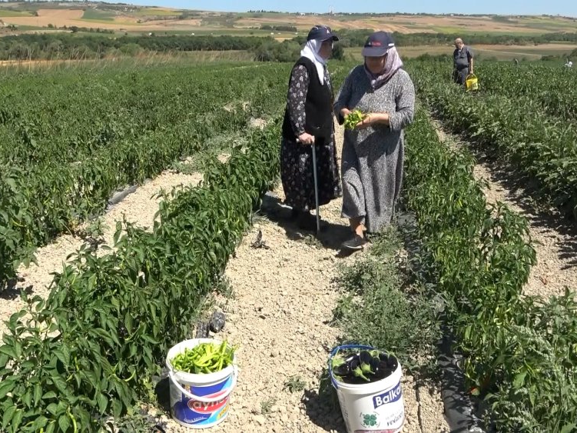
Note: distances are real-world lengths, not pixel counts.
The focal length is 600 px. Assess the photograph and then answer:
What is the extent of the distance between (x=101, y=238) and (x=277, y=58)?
42131mm

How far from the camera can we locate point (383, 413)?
291cm

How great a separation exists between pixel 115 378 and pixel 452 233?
2590mm

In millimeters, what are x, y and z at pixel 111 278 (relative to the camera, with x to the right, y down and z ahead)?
(-959, 336, 3243)

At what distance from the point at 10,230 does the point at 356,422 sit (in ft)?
9.56

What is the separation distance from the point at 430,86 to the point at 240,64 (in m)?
21.1

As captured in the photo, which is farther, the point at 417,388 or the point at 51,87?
the point at 51,87

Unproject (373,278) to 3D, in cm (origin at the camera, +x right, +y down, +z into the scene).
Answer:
(66, 48, 467)

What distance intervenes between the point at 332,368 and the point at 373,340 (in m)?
0.67

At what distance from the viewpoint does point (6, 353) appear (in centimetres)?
251

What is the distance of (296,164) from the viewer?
593 centimetres

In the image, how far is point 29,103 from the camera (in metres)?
12.7

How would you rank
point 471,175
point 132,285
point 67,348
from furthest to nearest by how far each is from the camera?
point 471,175, point 132,285, point 67,348

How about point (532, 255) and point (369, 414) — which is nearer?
point (369, 414)

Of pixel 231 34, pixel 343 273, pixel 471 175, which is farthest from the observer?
pixel 231 34

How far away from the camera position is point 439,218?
15.7 feet

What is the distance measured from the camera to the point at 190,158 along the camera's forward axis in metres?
9.59

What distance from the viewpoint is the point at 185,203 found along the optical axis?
4729 millimetres

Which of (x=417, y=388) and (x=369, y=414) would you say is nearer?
(x=369, y=414)

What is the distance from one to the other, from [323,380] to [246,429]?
1.63 ft

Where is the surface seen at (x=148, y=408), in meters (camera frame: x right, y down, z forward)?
(-0.77, 1.05, 3.29)

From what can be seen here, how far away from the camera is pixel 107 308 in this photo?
2.97 m

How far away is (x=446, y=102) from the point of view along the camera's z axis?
549 inches
